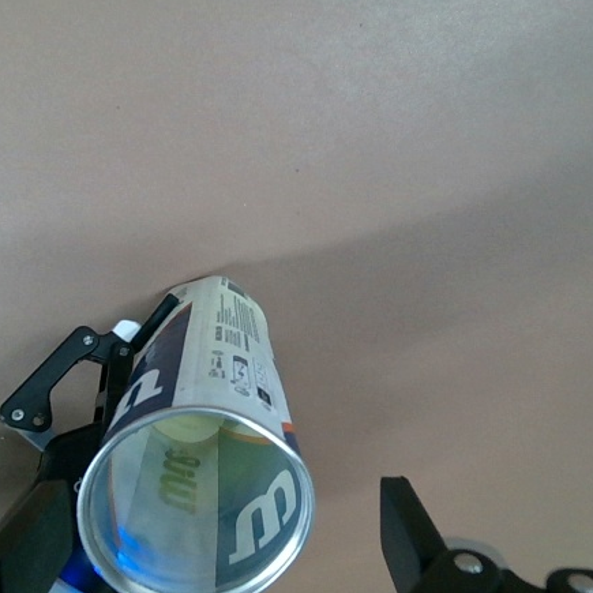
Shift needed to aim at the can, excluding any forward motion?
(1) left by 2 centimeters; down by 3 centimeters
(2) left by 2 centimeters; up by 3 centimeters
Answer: 1
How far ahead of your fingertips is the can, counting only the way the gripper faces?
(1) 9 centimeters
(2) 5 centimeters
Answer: 2
